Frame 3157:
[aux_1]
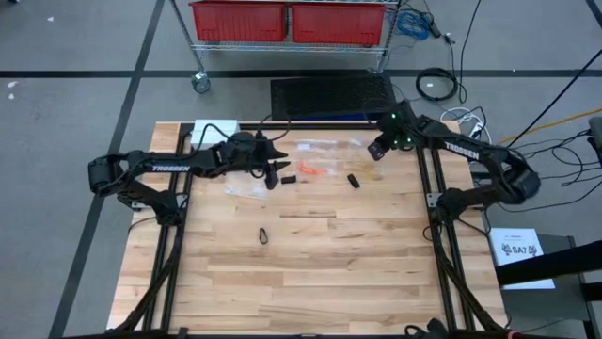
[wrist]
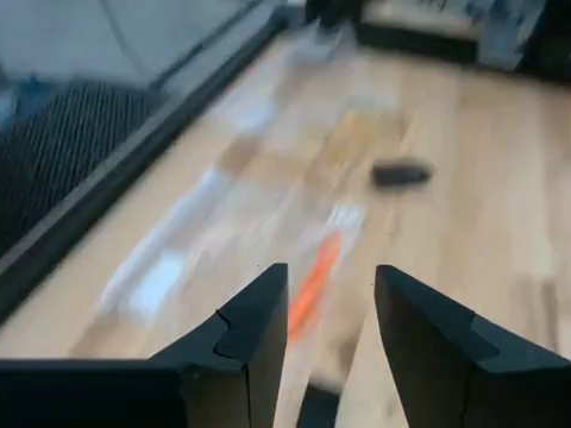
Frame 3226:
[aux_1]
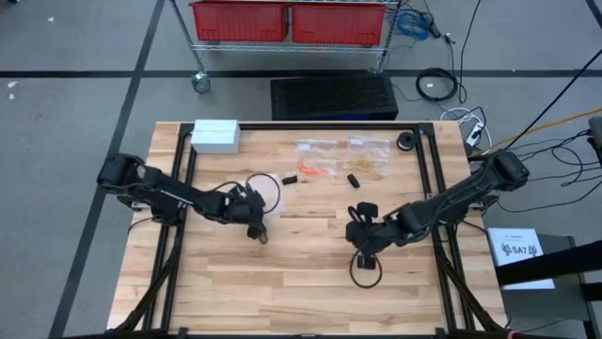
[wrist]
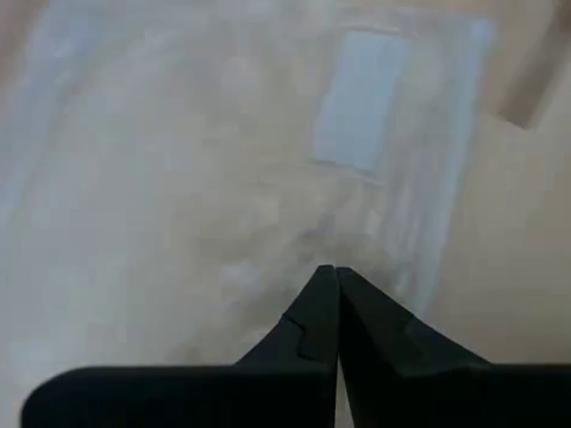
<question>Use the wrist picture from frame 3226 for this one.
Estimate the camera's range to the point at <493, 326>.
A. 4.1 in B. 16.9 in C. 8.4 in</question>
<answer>A</answer>
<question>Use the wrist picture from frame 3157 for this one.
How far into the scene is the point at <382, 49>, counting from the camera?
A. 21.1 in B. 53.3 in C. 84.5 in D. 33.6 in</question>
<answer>A</answer>
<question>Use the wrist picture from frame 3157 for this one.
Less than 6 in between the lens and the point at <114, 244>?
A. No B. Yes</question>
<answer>A</answer>
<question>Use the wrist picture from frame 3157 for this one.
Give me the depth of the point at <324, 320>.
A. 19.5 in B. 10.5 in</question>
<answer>B</answer>
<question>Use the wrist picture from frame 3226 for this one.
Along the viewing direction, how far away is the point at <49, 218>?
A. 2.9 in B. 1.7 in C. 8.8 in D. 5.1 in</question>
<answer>D</answer>
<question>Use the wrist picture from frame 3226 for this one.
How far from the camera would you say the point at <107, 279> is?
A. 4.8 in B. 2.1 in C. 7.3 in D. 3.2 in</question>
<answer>A</answer>
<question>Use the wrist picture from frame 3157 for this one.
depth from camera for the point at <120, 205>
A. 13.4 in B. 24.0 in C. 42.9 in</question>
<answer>A</answer>
